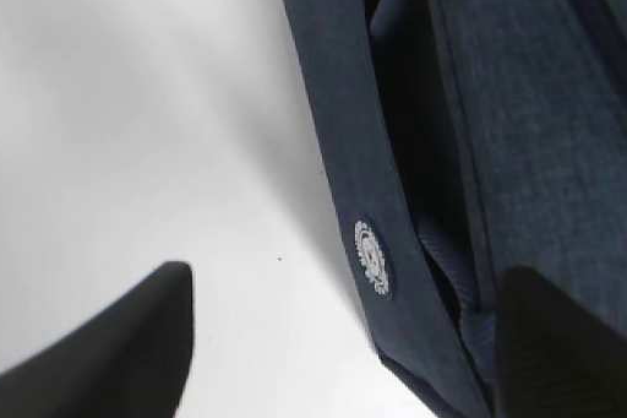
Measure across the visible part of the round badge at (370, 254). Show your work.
True size ≈ 2.9 cm
Opposite edges: (358, 221), (385, 295)
Size in pixels = √((385 − 358)² + (295 − 221)²) = 79 px
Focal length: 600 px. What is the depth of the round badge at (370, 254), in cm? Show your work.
Depth = focal length × true size / size in pixels = 600 × 2.9 / 79 = 22.0 cm
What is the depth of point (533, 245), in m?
0.125
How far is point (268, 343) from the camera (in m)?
0.312
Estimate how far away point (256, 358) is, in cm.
31.0
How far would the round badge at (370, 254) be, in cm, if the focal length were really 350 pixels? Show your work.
Depth = focal length × true size / size in pixels = 350 × 2.9 / 79 = 12.8 cm
